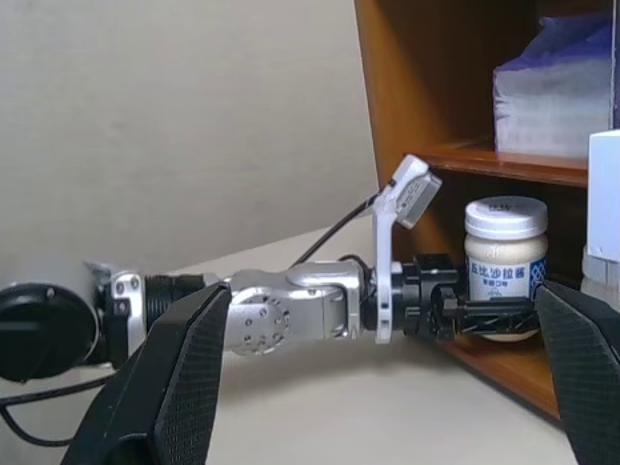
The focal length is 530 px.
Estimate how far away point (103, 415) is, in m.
0.07
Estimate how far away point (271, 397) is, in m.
0.42
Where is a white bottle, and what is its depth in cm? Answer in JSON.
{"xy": [504, 227], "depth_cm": 34.7}
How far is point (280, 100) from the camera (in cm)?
95.4
